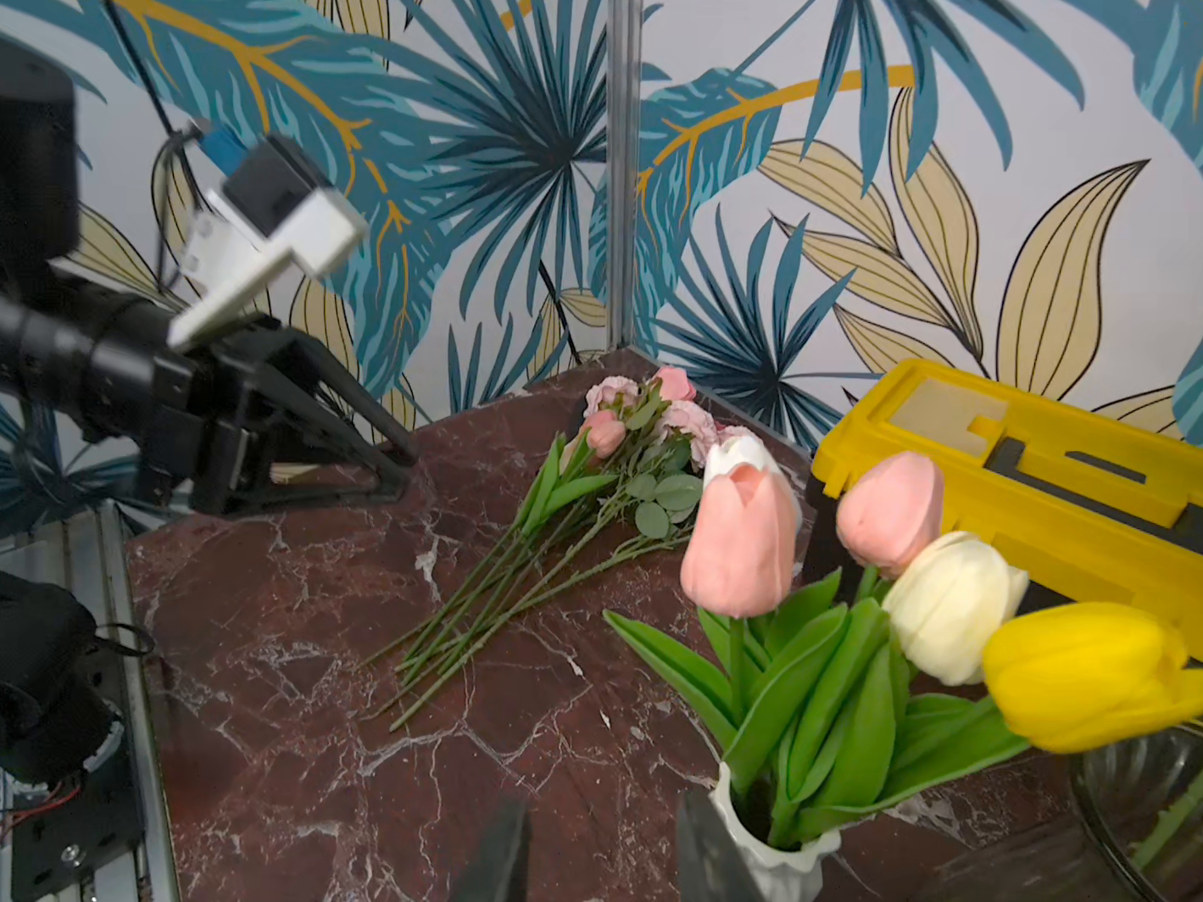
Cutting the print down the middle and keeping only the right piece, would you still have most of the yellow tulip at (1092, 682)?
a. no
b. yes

b. yes

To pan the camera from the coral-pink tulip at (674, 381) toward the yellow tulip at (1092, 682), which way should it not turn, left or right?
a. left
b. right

a. left

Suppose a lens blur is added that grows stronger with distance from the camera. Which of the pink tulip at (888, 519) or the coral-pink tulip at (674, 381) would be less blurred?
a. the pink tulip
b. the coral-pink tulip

a. the pink tulip

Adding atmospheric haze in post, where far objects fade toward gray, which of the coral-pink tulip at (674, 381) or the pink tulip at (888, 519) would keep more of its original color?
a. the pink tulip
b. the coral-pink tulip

a. the pink tulip

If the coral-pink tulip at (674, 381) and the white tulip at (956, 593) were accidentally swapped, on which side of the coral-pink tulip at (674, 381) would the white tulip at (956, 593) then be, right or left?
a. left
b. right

a. left

